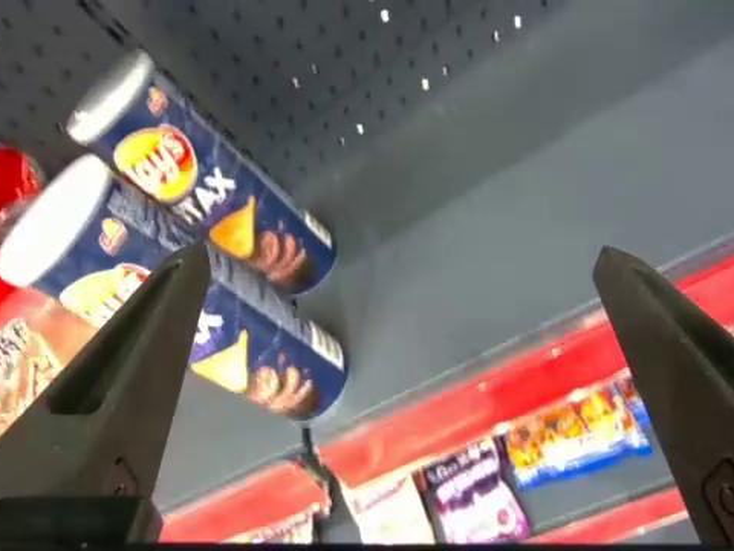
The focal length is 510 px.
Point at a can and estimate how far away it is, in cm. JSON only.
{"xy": [139, 124], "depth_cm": 31.5}
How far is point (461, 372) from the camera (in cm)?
31.5
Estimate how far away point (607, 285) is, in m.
0.120
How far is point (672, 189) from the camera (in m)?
0.301
